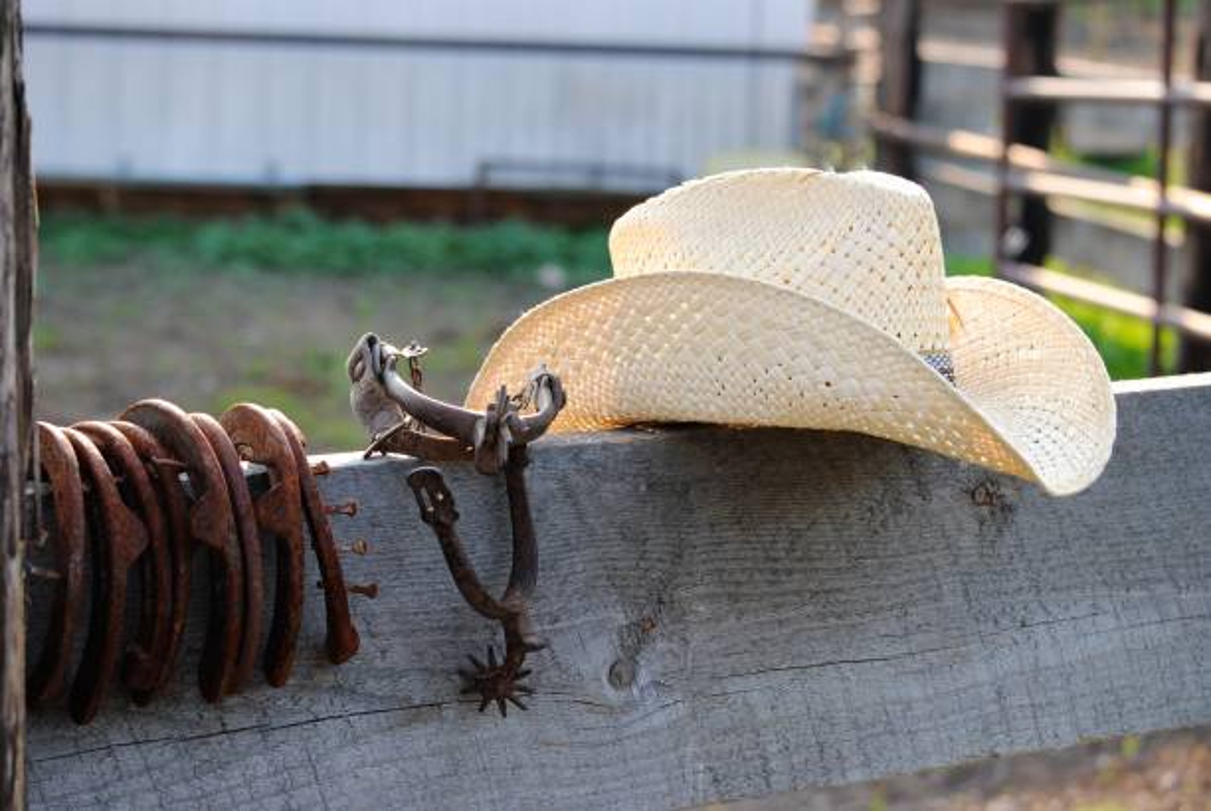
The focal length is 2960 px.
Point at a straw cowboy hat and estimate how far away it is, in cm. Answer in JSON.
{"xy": [818, 329], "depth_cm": 159.3}
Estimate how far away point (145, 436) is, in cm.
154.0
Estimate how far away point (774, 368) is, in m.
1.599
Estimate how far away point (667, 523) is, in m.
1.622
